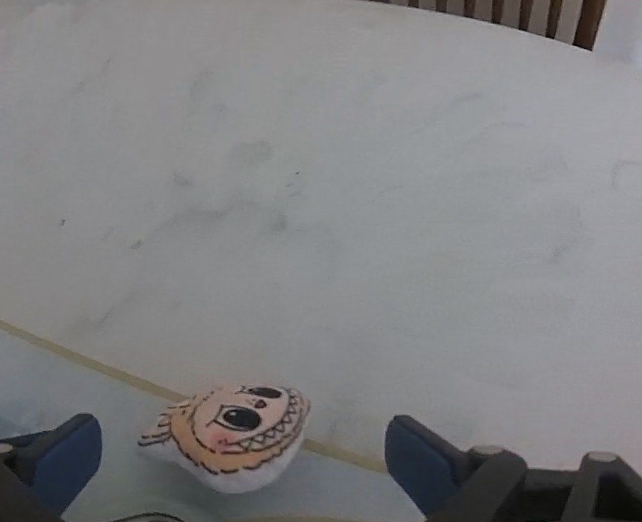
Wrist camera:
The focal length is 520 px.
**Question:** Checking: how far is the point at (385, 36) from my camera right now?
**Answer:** It's about 32.8 centimetres away.

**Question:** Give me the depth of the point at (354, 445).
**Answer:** Close to 18.2 centimetres.

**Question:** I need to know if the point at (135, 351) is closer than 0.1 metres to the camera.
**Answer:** no

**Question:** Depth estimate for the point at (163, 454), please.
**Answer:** The point at (163, 454) sits about 15.6 centimetres away.

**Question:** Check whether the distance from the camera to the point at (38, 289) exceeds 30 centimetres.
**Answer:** no

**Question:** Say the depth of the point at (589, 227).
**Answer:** Somewhere near 23.3 centimetres.

